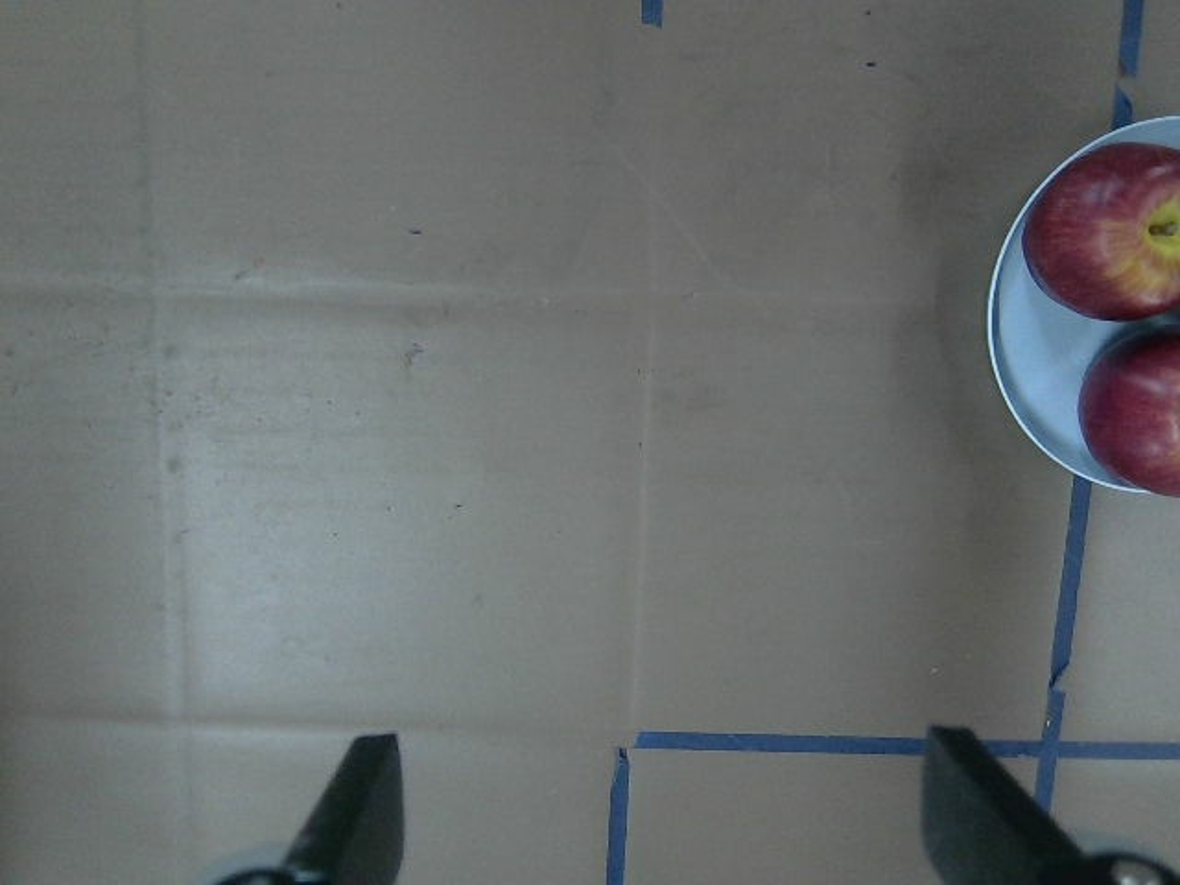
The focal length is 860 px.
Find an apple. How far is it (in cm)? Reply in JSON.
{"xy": [1103, 220], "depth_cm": 35.8}
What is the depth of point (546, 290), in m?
0.43
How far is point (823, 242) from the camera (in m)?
0.43
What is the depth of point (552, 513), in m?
0.45
